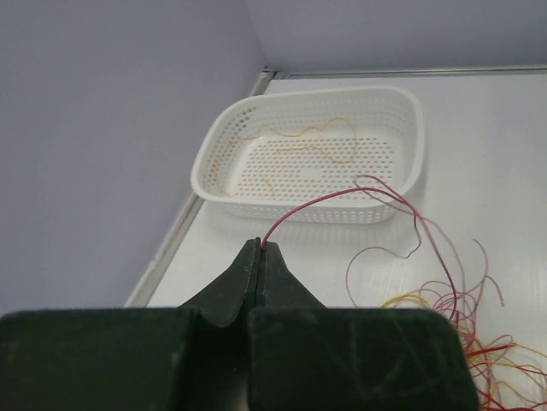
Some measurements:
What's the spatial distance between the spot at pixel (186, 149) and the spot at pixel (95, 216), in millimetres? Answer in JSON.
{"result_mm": 216}
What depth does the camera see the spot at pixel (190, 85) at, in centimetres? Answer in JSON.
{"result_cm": 61.5}
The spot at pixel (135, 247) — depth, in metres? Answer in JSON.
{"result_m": 0.560}
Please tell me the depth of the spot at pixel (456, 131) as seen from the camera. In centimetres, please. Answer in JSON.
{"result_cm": 55.4}
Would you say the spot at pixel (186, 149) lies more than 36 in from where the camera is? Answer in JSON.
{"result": false}
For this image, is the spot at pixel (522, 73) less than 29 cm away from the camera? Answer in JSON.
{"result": false}
